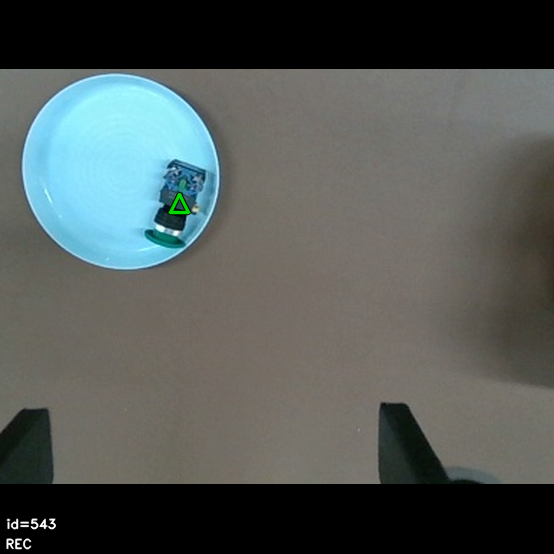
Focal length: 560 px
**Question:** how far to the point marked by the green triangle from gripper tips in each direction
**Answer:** left 5.7 cm / up 3.3 cm / forward 34.4 cm

